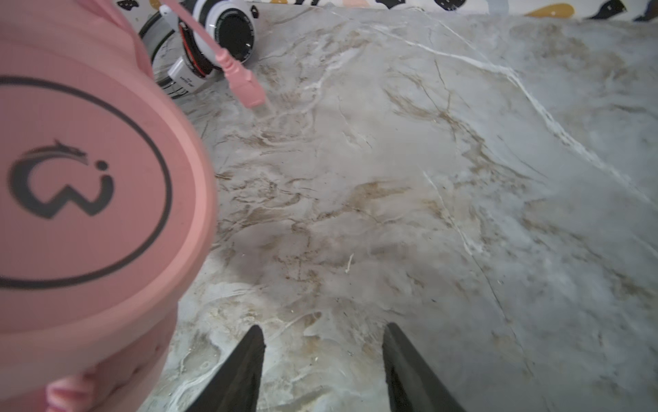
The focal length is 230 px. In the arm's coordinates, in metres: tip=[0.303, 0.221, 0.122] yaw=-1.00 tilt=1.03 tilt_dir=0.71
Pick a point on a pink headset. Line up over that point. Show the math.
Pink headset: at (108, 210)
Going straight down, the gripper lands at: (350, 344)
Error right in the picture ≈ -0.051 m
Error up in the picture ≈ 0.028 m
Picture right, in the arm's axes = (cos(yaw), sin(yaw)) = (cos(-1.00), sin(-1.00)) = (0.540, -0.841)
Picture up, in the arm's axes = (-sin(yaw), cos(yaw)) = (0.841, 0.540)
Move = error right × picture right + error up × picture up = -0.051 × (0.540, -0.841) + 0.028 × (0.841, 0.540) = (-0.004, 0.058) m
Target = tip + move = (0.303, 0.221) + (-0.004, 0.058) = (0.299, 0.279) m
Length of the move = √((-0.004)² + 0.058²) = 0.058 m
Already lined up (within 0.02 m)? 0.058 ≥ 0.02, so no
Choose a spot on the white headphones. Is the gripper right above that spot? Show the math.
White headphones: at (224, 18)
Going straight down, the gripper lands at: (350, 344)
Error right in the picture ≈ -0.143 m
Error up in the picture ≈ 0.371 m
Picture right, in the arm's axes = (cos(yaw), sin(yaw)) = (cos(-1.00), sin(-1.00)) = (0.540, -0.841)
Picture up, in the arm's axes = (-sin(yaw), cos(yaw)) = (0.841, 0.540)
Move = error right × picture right + error up × picture up = -0.143 × (0.540, -0.841) + 0.371 × (0.841, 0.540) = (0.235, 0.321) m
Target = tip + move = (0.303, 0.221) + (0.235, 0.321) = (0.538, 0.542) m
Length of the move = √(0.235² + 0.321²) = 0.398 m
Lined up (within 0.02 m)? 0.398 ≥ 0.02, so no
